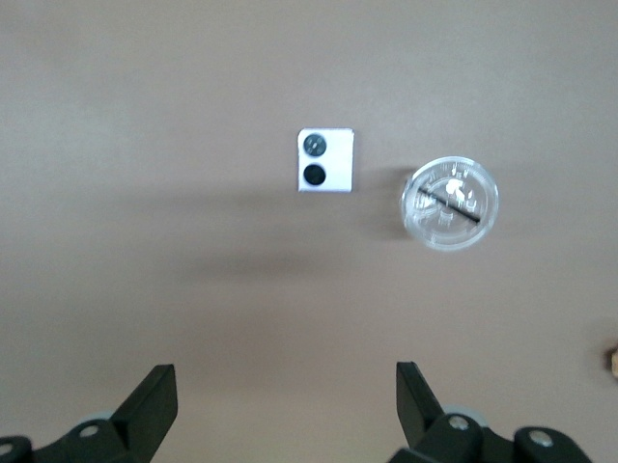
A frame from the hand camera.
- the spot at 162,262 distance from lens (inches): 23
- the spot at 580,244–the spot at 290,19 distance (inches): 20
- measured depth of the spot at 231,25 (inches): 19
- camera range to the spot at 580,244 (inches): 20
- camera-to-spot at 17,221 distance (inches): 23
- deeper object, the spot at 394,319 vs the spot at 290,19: spot at 394,319
